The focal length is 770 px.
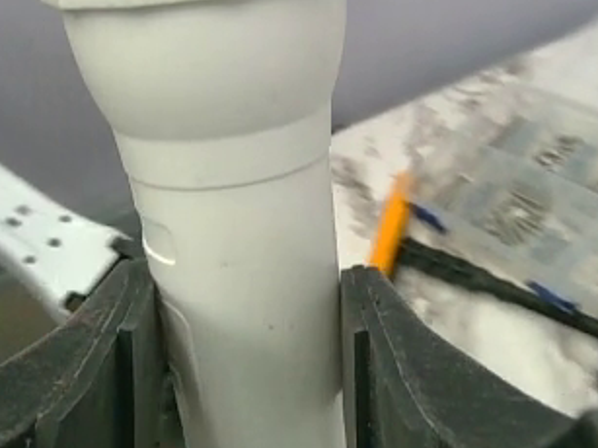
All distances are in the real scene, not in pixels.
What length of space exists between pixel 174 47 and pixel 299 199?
33 millimetres

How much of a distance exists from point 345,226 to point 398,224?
7.0cm

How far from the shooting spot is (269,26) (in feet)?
0.342

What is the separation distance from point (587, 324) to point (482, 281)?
78 mm

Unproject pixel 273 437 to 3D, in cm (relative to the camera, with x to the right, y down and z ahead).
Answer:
(-0.5, 3.8, 13.9)

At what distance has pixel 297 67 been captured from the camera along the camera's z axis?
0.362 feet

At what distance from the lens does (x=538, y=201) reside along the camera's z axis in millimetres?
563

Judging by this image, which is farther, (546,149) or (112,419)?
(546,149)

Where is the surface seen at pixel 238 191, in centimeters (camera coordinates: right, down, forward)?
(-0.9, -0.5, 11.8)

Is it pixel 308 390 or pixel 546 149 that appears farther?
pixel 546 149

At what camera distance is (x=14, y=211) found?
48.1cm

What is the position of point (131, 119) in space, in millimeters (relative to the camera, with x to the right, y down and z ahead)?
(-25, -16, 113)

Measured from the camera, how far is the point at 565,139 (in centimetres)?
59.2

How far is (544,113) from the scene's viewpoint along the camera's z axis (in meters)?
0.619

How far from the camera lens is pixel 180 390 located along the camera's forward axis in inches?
5.68

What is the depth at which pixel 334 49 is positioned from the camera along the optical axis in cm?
11.7

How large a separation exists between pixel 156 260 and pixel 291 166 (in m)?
0.030

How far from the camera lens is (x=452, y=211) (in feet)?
1.917

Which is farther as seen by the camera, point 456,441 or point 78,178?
point 78,178

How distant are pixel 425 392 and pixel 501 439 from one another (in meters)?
0.016

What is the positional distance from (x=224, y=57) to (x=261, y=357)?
53 mm

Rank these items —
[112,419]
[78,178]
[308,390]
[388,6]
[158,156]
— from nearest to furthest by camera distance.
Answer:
[112,419] → [158,156] → [308,390] → [388,6] → [78,178]

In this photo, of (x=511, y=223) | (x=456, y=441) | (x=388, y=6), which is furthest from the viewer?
(x=388, y=6)
